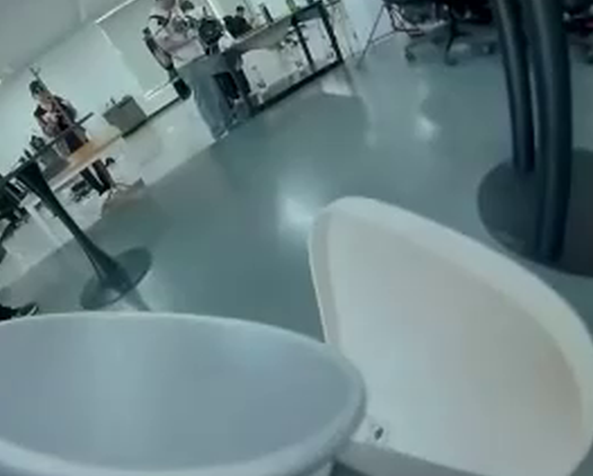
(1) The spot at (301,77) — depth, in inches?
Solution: 112.1 in.
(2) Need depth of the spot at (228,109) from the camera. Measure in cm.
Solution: 307.0 cm.
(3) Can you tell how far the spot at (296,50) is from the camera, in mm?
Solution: 3085 mm.
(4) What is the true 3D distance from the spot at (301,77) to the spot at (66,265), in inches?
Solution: 93.5 in.
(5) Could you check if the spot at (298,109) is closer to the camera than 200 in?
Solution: Yep.
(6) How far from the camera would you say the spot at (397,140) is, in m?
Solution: 1.556 m.
